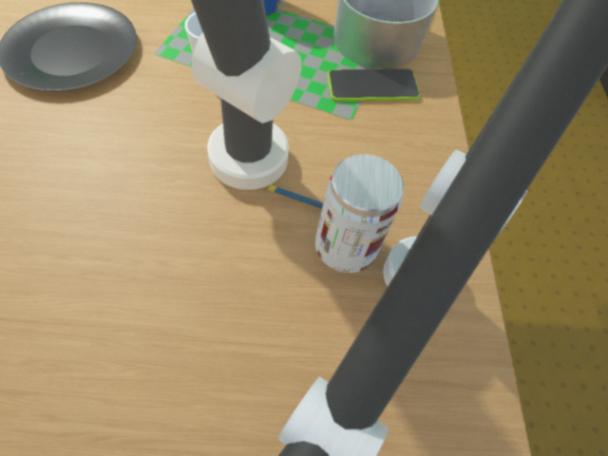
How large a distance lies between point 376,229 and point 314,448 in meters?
0.245

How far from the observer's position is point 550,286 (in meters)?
1.604

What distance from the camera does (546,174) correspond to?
1859 millimetres

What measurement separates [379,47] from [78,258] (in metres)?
0.598

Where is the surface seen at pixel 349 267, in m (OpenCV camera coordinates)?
(0.059, 0.052, 0.619)

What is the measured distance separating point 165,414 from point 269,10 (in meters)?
0.745

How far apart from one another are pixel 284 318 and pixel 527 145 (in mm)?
347

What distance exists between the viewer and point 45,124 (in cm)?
72.8

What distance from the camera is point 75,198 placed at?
66.1 cm

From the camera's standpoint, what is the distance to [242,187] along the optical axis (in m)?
0.687

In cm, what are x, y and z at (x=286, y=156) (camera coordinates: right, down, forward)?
(-2.7, -10.7, 69.5)

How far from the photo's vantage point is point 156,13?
0.896 metres

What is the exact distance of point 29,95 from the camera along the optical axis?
758mm

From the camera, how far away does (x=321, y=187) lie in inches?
27.94

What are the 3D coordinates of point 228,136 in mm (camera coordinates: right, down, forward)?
(-106, -128, 646)

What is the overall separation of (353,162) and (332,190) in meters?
0.043

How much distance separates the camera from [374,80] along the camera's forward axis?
830mm

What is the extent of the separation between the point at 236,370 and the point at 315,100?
1.555 ft

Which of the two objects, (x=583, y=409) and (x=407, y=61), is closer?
(x=407, y=61)
